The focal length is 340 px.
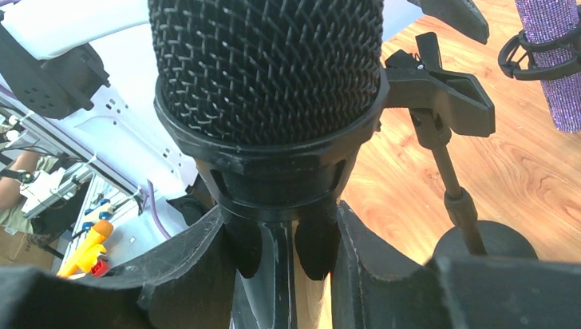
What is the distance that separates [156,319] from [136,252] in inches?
32.74

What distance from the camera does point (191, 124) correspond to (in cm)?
8.7

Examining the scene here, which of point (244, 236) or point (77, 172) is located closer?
point (244, 236)

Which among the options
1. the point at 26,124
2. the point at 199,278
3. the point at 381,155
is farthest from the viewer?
the point at 26,124

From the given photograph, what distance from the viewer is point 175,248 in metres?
0.089

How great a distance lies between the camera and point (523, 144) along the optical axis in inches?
18.30

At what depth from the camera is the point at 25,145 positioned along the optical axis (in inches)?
28.64

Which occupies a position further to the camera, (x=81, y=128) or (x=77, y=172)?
(x=77, y=172)

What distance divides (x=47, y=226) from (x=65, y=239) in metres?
0.104

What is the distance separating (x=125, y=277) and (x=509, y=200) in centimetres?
47.6

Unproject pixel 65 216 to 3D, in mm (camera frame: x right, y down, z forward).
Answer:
(-907, 207, 1378)

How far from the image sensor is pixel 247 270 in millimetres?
127

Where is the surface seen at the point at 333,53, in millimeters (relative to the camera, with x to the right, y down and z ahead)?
(10, -25, 78)

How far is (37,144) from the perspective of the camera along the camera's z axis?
716 millimetres

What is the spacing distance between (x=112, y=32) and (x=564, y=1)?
0.425 metres

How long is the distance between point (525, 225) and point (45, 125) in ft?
2.716

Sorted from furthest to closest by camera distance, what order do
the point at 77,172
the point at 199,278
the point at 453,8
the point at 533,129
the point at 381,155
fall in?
1. the point at 77,172
2. the point at 381,155
3. the point at 533,129
4. the point at 453,8
5. the point at 199,278

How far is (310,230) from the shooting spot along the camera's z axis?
11.3 cm

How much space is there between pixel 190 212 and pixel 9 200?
4.020 feet

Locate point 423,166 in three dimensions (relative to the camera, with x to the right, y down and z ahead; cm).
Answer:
(20.7, 0.3, 52.9)

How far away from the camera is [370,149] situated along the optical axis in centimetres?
61.4

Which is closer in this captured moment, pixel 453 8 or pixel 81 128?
pixel 453 8

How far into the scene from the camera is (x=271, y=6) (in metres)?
0.070
